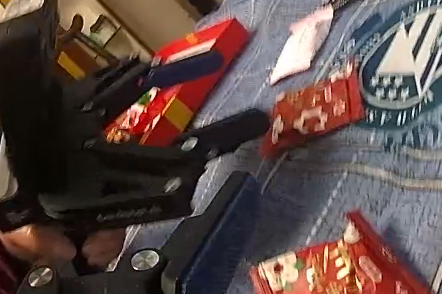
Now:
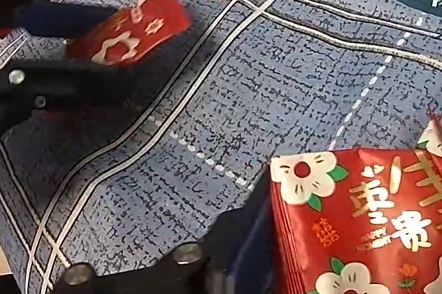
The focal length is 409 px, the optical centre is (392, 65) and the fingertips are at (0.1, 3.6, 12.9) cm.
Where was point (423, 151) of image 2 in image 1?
[342, 240]
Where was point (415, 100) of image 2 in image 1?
[360, 204]
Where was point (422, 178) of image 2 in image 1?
[338, 259]
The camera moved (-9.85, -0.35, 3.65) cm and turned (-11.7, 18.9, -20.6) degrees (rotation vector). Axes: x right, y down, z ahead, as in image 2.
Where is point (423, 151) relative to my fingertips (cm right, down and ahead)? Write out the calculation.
Same point in image 1: (342, 240)
Lens distortion: noticeable, but triangulation still works here
With the camera's turn undone = (342, 240) rotated by (11.7, -18.9, 20.6) degrees = (154, 109)
Disparity in x = 154 - 423 = -269 px
Pixels from centre = 154 - 392 = -238 px
Depth = (focal length · move right - pixels from centre · move ahead) / disparity = (409 · (-9.85) - (-238) · 3.65) / (-269) = (-4028.65 - (-868.7)) / (-269) = -3159.95 / (-269) = 11.7 cm
Right of the camera = (x - centre x) · depth / focal length = (423 - 392) · 11.7 / 409 = 0.9 cm
Down from the camera = (y - centre y) · depth / focal length = (151 - 65) · 11.7 / 409 = 2.5 cm
Offset = (right, down, depth) - fingertips = (0.9, 2.5, 11.7) - (0.1, 3.6, 12.9) = (0.8, -1.1, -1.2) cm
Would the fingertips close on that exact spot? maybe
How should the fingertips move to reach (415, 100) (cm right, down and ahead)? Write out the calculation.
Same point in image 1: (360, 204)
Lens distortion: small
With the camera's turn undone = (360, 204) rotated by (11.7, -18.9, 20.6) degrees = (186, 80)
Disparity in x = 186 - 415 = -229 px
Pixels from centre = 186 - 392 = -206 px
Depth = (focal length · move right - pixels from centre · move ahead) / disparity = (409 · (-9.85) - (-206) · 3.65) / (-229) = (-4028.65 - (-751.9)) / (-229) = -3276.75 / (-229) = 14.3 cm
Right of the camera = (x - centre x) · depth / focal length = (415 - 392) · 14.3 / 409 = 0.8 cm
Down from the camera = (y - centre y) · depth / focal length = (100 - 65) · 14.3 / 409 = 1.2 cm
Offset = (right, down, depth) - fingertips = (0.8, 1.2, 14.3) - (0.1, 3.6, 12.9) = (0.7, -2.4, 1.4) cm
Would the fingertips close on that exact spot? no
